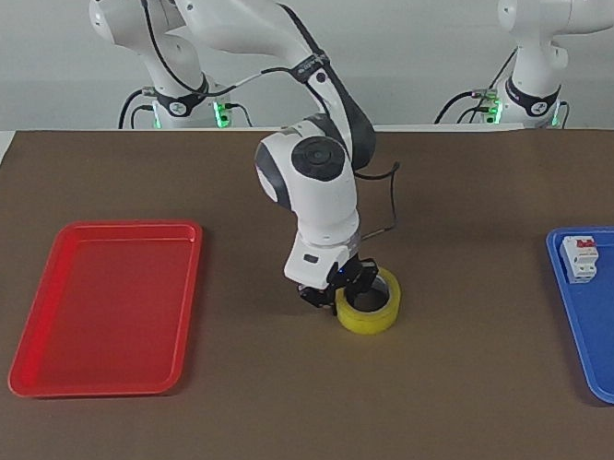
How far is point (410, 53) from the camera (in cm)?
184.6
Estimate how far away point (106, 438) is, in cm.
85.0
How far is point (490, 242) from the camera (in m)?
1.077
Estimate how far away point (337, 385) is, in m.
0.905
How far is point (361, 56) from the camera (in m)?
1.840
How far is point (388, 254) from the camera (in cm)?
105.7
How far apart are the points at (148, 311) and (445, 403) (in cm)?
52.4
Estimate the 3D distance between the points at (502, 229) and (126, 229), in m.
0.713
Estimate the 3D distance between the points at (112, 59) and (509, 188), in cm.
135.4
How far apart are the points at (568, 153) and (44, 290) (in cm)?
104.9
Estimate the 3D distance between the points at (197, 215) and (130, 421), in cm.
40.4
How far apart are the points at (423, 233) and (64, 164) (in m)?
0.754
